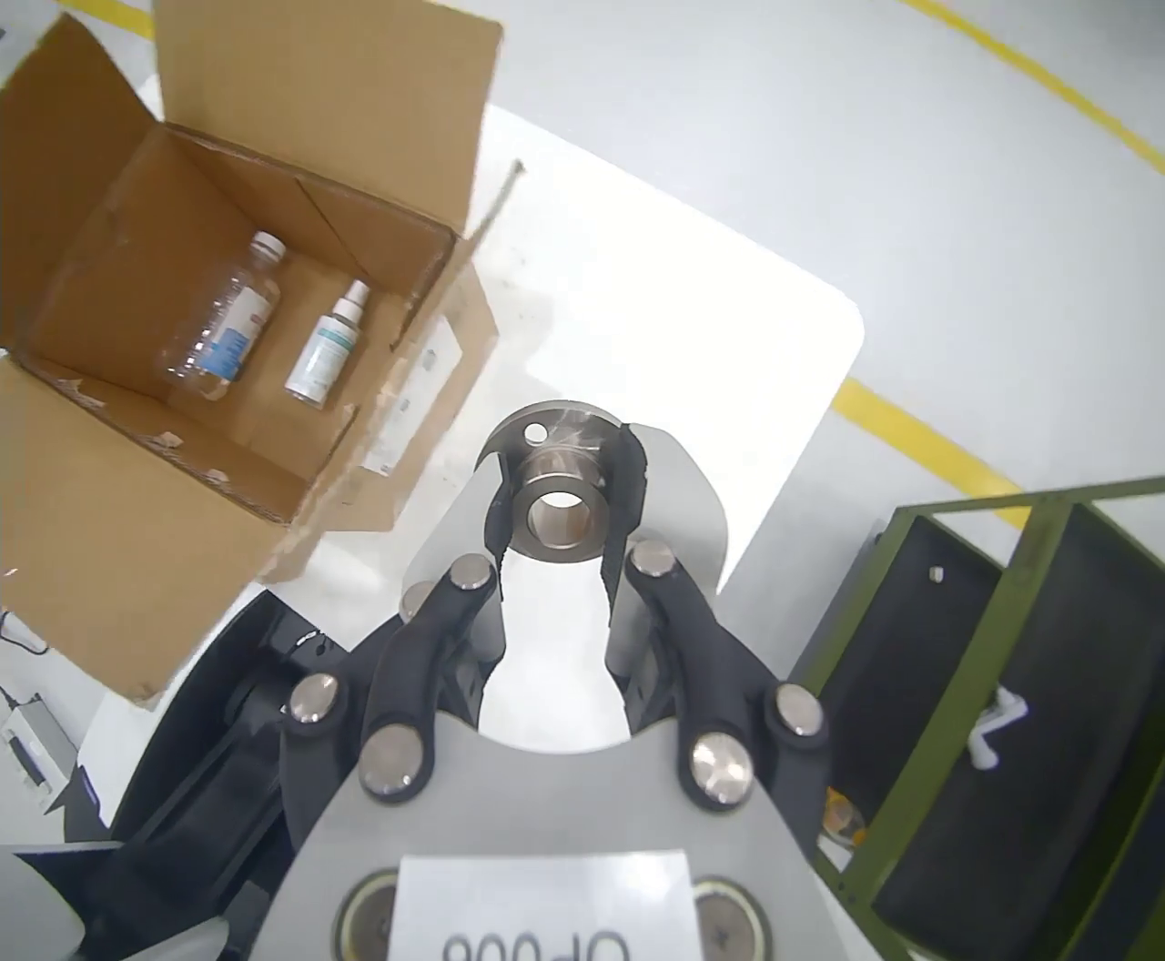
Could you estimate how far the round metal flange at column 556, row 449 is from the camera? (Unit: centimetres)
12.6

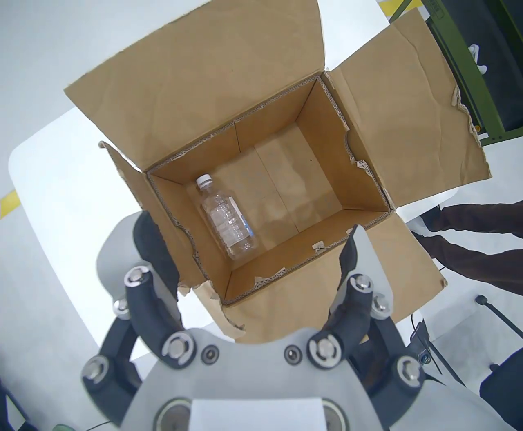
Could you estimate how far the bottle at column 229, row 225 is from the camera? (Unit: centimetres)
39.2

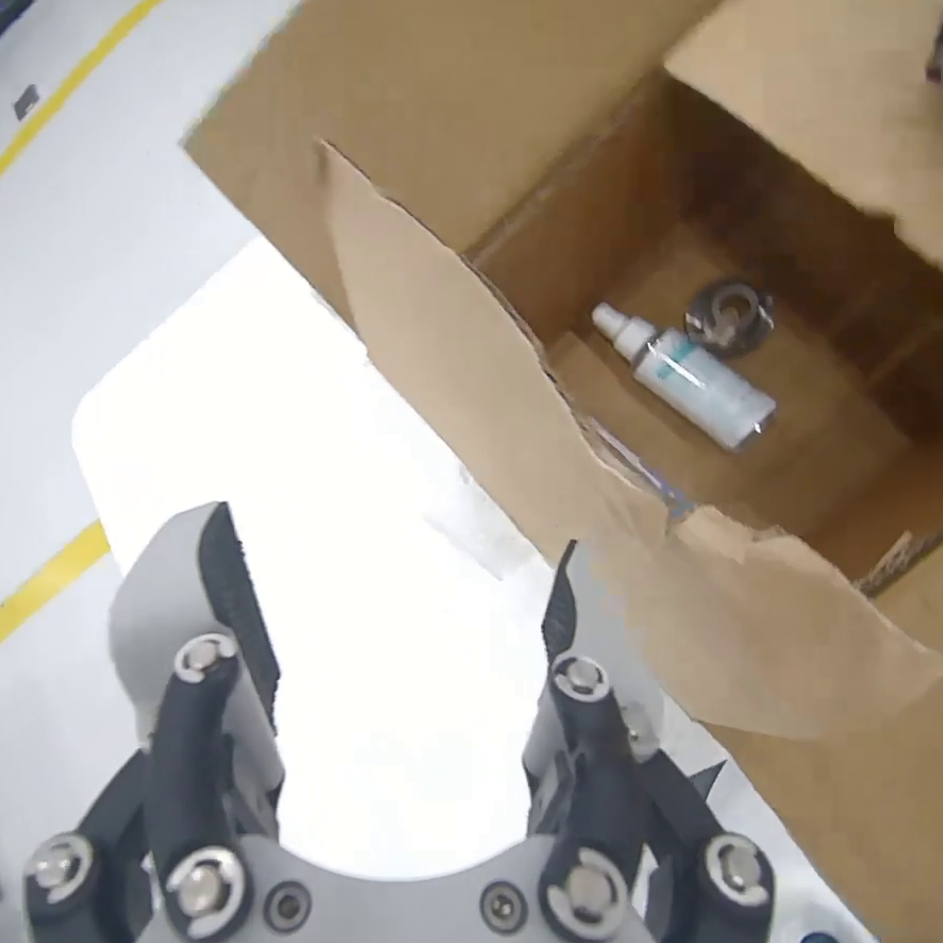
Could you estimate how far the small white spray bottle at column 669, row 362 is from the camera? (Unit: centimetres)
33.3

